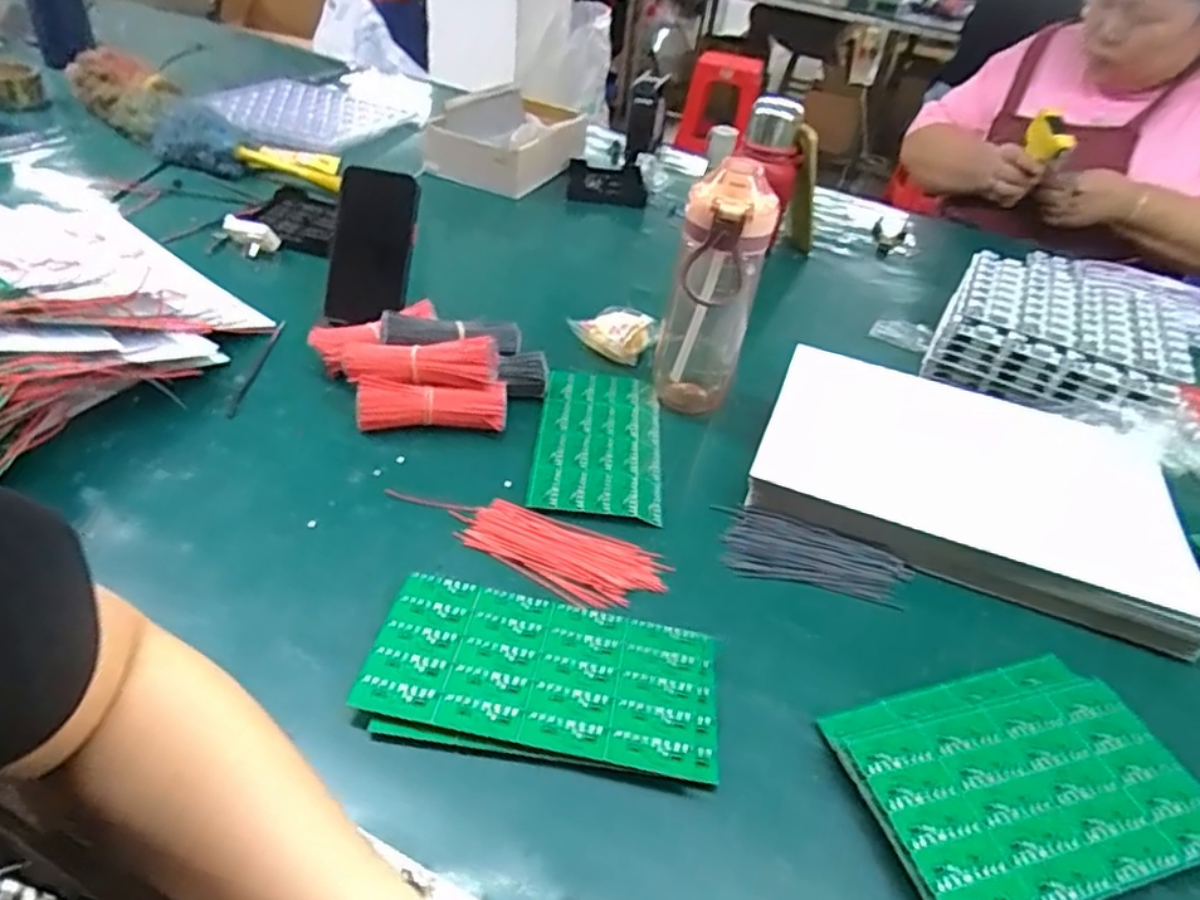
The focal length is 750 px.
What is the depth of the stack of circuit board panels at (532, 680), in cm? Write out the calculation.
Edges: (373, 642), (716, 708)
Real size across the view ≈ 20.8 cm
Apparent size = sqrt((716 - 373)^2 + (708 - 642)^2) = 349 px
Depth = focal length * real size / apparent size = 750 * 20.8 / 349 = 44.7 cm
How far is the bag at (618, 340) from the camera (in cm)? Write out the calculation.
Edges: (569, 319), (641, 355)
Real size across the view ≈ 8.1 cm
Apparent size = sqrt((641 - 569)^2 + (355 - 319)^2) = 80 px
Depth = focal length * real size / apparent size = 750 * 8.1 / 80 = 75.9 cm
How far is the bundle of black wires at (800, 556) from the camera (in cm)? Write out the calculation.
Edges: (724, 530), (908, 581)
Real size across the view ≈ 14.3 cm
Apparent size = sqrt((908 - 724)^2 + (581 - 530)^2) = 191 px
Depth = focal length * real size / apparent size = 750 * 14.3 / 191 = 56.2 cm
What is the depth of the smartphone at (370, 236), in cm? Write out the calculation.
Edges: (383, 169), (360, 323)
Real size across the view ≈ 15.0 cm
Apparent size = sqrt((383 - 360)^2 + (323 - 169)^2) = 156 px
Depth = focal length * real size / apparent size = 750 * 15.0 / 156 = 72.1 cm
